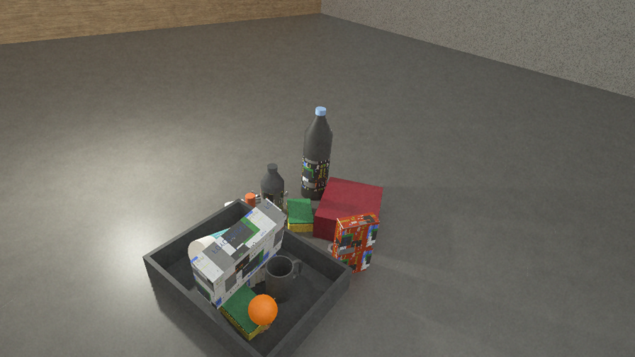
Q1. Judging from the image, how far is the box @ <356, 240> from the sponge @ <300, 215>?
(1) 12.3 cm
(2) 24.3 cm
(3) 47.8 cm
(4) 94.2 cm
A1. 2

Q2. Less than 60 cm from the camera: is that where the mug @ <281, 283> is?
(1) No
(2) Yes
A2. 1

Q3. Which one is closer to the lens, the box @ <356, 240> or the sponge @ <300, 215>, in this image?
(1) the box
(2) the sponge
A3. 1

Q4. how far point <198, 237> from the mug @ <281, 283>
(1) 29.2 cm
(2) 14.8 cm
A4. 1

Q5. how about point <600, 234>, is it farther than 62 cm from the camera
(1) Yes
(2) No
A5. 1

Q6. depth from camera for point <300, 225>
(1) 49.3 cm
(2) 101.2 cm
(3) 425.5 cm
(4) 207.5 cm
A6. 2

